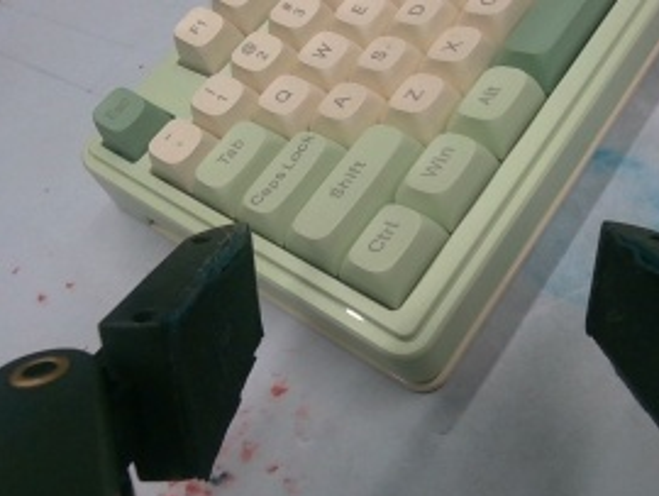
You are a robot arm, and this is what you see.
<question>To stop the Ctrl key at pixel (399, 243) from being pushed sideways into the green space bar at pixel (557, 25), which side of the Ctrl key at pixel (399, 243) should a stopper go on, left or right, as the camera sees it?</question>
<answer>Right.</answer>
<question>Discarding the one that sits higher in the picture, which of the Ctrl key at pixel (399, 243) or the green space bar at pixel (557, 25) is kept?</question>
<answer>The Ctrl key.</answer>
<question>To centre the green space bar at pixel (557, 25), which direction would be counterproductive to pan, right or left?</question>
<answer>Left.</answer>
